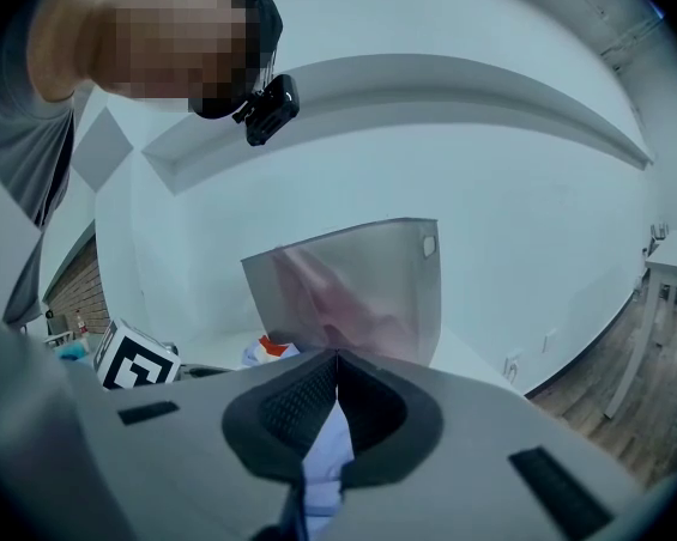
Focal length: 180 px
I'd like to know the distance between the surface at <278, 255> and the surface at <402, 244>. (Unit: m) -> 0.174 m
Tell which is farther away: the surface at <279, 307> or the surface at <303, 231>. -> the surface at <303, 231>
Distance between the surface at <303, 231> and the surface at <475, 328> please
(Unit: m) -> 0.680 m
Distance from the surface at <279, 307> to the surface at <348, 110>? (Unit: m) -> 0.618 m
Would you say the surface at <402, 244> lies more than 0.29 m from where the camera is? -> no
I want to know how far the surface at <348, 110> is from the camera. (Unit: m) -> 0.467 m
